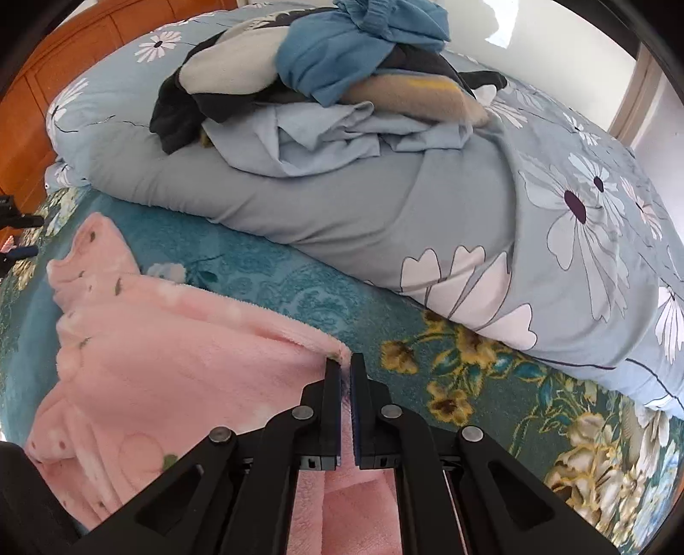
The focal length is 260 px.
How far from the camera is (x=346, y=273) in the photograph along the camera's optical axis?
0.740 ft

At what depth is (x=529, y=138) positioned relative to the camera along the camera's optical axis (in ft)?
0.999

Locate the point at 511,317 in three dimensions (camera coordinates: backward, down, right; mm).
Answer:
(-170, 20, 131)

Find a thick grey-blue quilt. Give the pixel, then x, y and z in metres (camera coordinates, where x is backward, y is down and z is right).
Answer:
[384,213], at (-0.211, -0.066, 0.037)

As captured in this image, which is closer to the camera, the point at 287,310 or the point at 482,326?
the point at 482,326

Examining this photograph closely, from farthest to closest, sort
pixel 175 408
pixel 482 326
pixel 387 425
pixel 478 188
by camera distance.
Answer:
pixel 478 188, pixel 482 326, pixel 175 408, pixel 387 425

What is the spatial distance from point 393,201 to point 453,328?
120 mm

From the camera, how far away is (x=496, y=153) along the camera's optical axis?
0.783 feet

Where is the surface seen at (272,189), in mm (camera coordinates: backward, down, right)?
(-230, -98, -65)

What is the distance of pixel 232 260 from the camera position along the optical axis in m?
0.246

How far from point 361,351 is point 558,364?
7.03 inches

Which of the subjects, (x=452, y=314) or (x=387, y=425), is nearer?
(x=387, y=425)

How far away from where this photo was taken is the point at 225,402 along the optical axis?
14.4 centimetres

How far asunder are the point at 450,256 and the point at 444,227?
0.027 metres

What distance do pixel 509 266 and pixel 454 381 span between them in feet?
0.326

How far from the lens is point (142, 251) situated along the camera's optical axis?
272mm

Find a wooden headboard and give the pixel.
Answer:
(77, 56)

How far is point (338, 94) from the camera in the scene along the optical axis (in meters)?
0.201

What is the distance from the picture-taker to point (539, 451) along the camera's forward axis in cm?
14.1
